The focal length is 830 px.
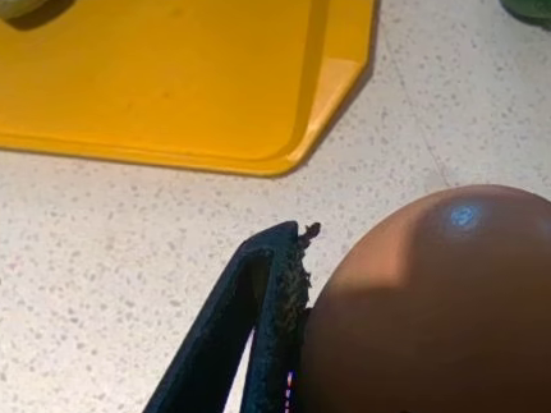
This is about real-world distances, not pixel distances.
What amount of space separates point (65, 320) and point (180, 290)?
63 millimetres

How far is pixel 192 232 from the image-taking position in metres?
0.47

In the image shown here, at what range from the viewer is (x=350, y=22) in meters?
0.47

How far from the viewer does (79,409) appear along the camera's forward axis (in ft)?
1.44

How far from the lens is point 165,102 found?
49.1 cm

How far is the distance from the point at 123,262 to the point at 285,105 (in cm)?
12.8

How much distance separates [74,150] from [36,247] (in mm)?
58

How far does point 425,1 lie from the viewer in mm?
500

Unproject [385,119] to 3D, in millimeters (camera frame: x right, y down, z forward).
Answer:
(65, -49, 478)

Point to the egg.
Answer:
(460, 389)

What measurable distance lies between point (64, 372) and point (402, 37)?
0.27 metres

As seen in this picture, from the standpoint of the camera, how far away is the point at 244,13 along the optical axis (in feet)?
1.66

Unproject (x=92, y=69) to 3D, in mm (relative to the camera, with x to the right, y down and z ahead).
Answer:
(-103, -77, 500)

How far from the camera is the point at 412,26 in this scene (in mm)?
495

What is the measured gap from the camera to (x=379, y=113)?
479mm
